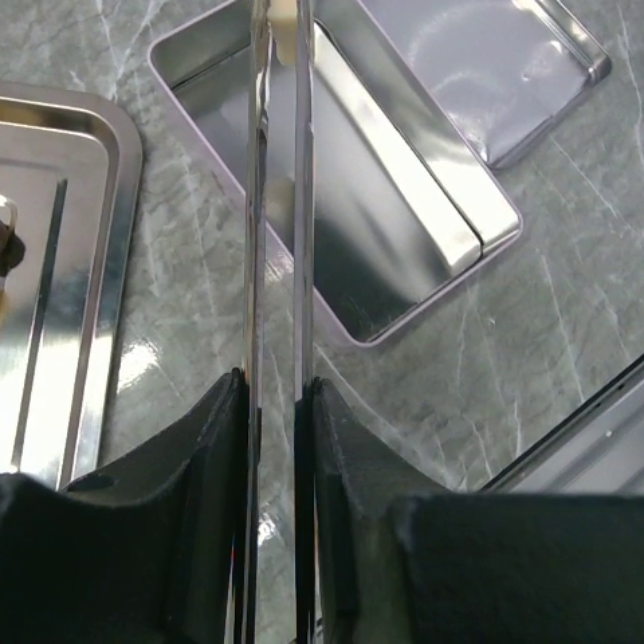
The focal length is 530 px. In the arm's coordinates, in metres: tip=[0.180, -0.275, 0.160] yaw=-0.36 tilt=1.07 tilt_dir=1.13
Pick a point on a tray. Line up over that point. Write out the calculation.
Tray: at (3, 396)
Spot straight below the gripper: (253, 403)
Gap right in the picture ≈ -0.133 m
Gap up in the picture ≈ 0.001 m
Picture right, in the arm's axes = (cos(yaw), sin(yaw)) = (cos(-0.36), sin(-0.36)) = (0.936, -0.352)
Picture up, in the arm's axes = (-sin(yaw), cos(yaw)) = (0.352, 0.936)
Move = gap right · picture right + gap up · picture up = -0.133 · (0.936, -0.352) + 0.001 · (0.352, 0.936) = (-0.124, 0.048) m
Target = tip + move = (0.180, -0.275) + (-0.124, 0.048) = (0.056, -0.227) m
Length of the move = √((-0.124)² + 0.048²) = 0.133 m
Lined up before the move (within 0.02 m)? 0.133 ≥ 0.02, so no
